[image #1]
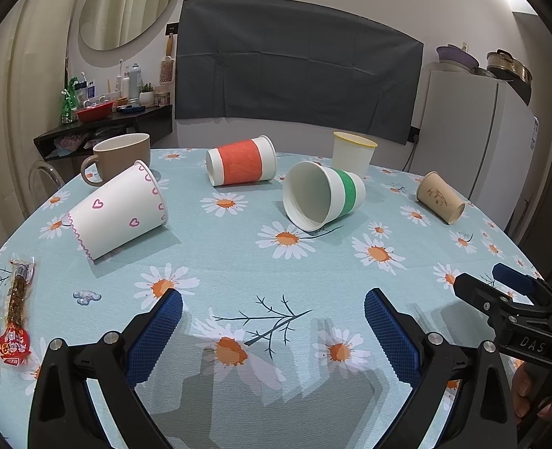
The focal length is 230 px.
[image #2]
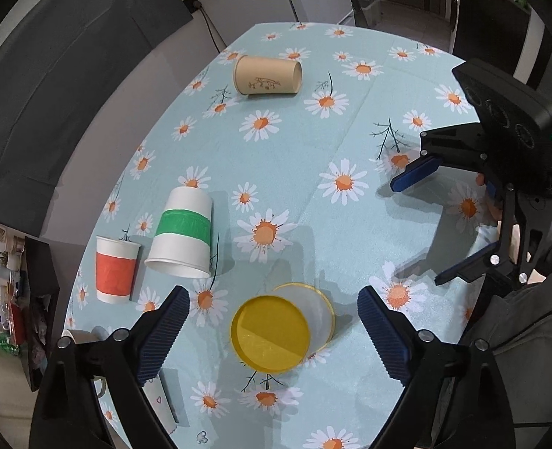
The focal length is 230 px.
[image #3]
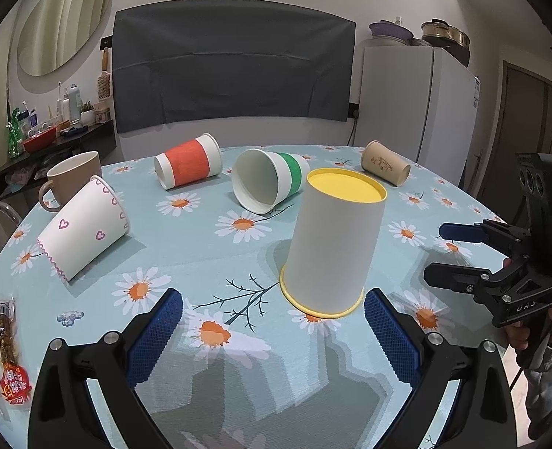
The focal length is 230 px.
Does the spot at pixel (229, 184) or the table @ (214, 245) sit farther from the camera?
the spot at pixel (229, 184)
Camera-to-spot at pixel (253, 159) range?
25.8 cm
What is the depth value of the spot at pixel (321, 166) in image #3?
43.5 cm
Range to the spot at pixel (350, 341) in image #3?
13.9 cm
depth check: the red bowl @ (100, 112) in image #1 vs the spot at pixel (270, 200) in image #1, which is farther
the red bowl @ (100, 112) in image #1
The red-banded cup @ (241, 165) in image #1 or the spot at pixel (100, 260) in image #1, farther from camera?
the red-banded cup @ (241, 165) in image #1
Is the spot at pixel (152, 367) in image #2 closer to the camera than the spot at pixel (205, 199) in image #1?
yes
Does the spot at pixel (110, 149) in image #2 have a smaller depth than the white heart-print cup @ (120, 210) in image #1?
no
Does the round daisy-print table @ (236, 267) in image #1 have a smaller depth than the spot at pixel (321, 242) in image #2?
yes
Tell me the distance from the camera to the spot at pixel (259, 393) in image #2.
19.5 cm
